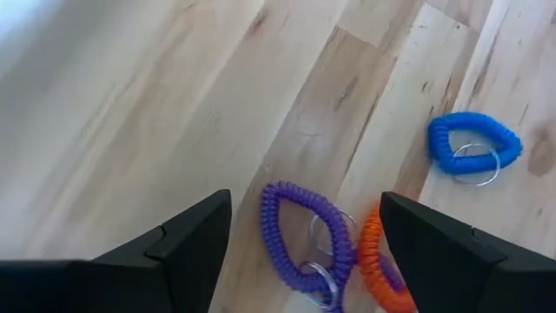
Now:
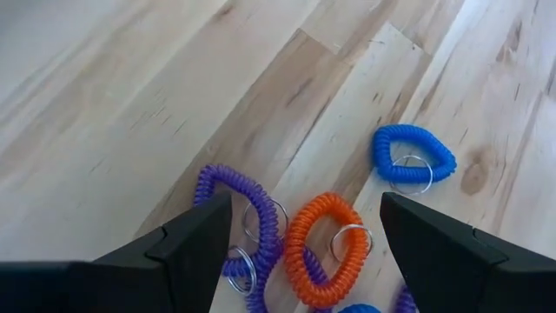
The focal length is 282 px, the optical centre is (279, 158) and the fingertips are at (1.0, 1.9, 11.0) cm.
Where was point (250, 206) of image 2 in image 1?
[317, 220]
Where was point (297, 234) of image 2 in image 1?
[370, 243]
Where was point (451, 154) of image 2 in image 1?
[515, 136]
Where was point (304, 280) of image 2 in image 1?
[386, 289]
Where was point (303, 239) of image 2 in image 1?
[377, 247]
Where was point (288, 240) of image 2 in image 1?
[362, 250]
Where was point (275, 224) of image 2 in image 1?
[347, 236]
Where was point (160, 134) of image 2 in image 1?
[217, 158]
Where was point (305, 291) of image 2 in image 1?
[388, 300]
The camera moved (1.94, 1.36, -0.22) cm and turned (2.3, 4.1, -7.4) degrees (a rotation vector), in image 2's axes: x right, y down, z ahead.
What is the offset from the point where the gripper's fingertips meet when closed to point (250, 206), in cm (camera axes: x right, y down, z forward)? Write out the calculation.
Match in image 1: (317, 220)
Lens distortion: small
Corrected for the turn = (317, 220) rotated by (-2.3, -4.1, 7.4) degrees = (288, 235)
Shift in x = 288 − 250 = 38 px
Pixels from centre = 288 − 279 = 9 px
Depth = (focal length × move right − pixels from centre × move ahead) / shift = (282 × 1.94 − 9 × (-0.22)) / 38 = (547.08 − (-1.98)) / 38 = 549.06 / 38 = 14.4 cm
Right of the camera = (x − centre x) × depth / focal length = (250 − 279) × 14.4 / 282 = -1.5 cm
Down from the camera = (y − centre y) × depth / focal length = (206 − 158) × 14.4 / 282 = 2.5 cm
From the fingertips = (right, down, depth) − fingertips = (-1.5, 2.5, 14.4) − (1.0, 1.9, 11.0) = (-2.5, 0.6, 3.4) cm
Between the fingers? no
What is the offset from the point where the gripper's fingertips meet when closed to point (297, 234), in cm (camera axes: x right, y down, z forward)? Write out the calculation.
Match in image 1: (370, 243)
Lens distortion: small
Corrected for the turn = (370, 243) rotated by (-2.3, -4.1, 7.4) degrees = (337, 263)
Shift in x = 337 − 297 = 40 px
Pixels from centre = 337 − 279 = 58 px
Depth = (focal length × move right − pixels from centre × move ahead) / shift = (282 × 1.94 − 58 × (-0.22)) / 40 = (547.08 − (-12.76)) / 40 = 559.84 / 40 = 14.0 cm
Right of the camera = (x − centre x) × depth / focal length = (297 − 279) × 14.0 / 282 = 0.9 cm
Down from the camera = (y − centre y) × depth / focal length = (234 − 158) × 14.0 / 282 = 3.8 cm
From the fingertips = (right, down, depth) − fingertips = (0.9, 3.8, 14.0) − (1.0, 1.9, 11.0) = (-0.1, 1.9, 3.0) cm
Between the fingers? no
